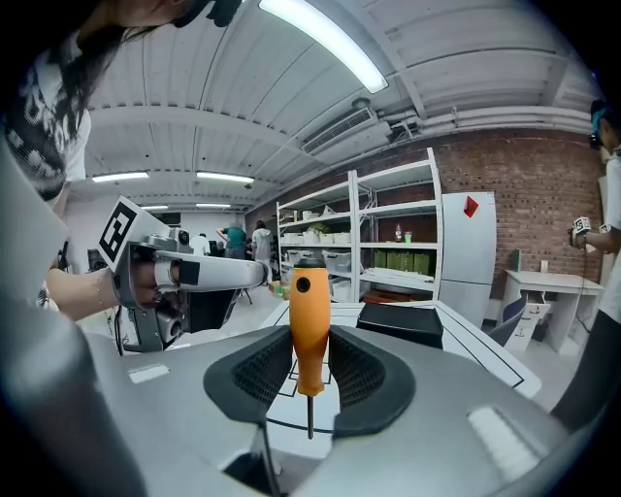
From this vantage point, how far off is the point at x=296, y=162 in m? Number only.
3.17
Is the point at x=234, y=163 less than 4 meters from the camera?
Yep.
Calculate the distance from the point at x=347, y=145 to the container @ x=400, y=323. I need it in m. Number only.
2.56
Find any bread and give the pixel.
Not in this picture.
